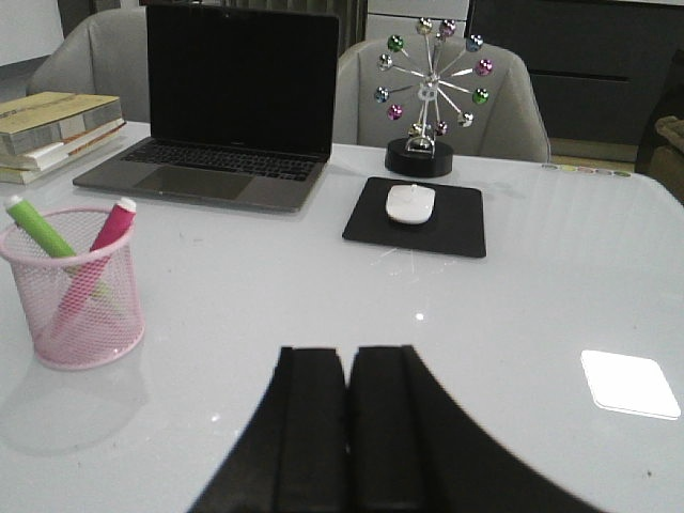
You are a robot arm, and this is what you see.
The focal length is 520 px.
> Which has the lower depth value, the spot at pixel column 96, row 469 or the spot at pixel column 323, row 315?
The spot at pixel column 96, row 469, I think.
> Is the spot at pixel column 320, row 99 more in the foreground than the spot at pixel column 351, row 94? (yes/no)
Yes
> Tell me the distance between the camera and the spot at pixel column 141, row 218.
It's roughly 62.3 centimetres from the lens.
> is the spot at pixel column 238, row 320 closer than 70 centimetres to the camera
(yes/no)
Yes
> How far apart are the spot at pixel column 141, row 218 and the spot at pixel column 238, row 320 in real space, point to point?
Best guess: 23.7 centimetres.
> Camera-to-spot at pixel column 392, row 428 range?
Approximately 9.0 centimetres.
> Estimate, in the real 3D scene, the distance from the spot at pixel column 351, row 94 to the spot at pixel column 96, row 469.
Best guess: 84.2 centimetres.
